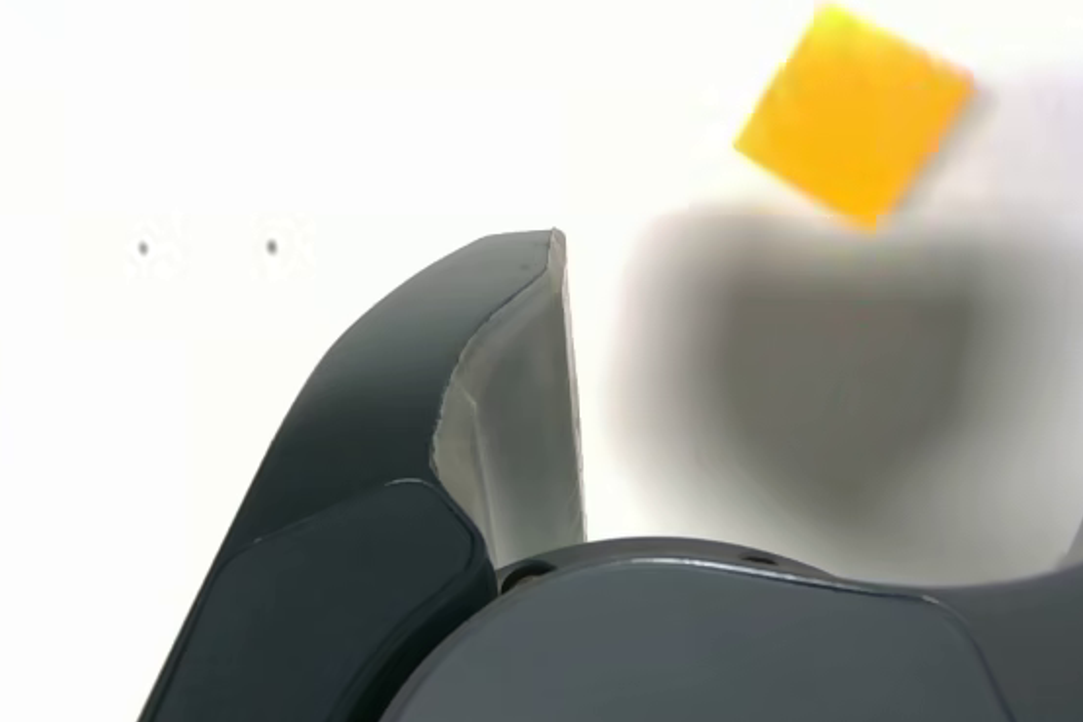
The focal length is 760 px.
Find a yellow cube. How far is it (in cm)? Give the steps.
Position in the image: (853, 116)
Opposite edges: (807, 196), (908, 41)
Span in the image = √((908 − 807)² + (196 − 41)²) = 185 px
Real span ≈ 4.0 cm
Distance = focal length × real span ÷ span in the image = 760 × 4.0 ÷ 185 = 16.4 cm
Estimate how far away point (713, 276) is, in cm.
23.6
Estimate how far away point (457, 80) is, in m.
0.240
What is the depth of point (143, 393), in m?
0.312
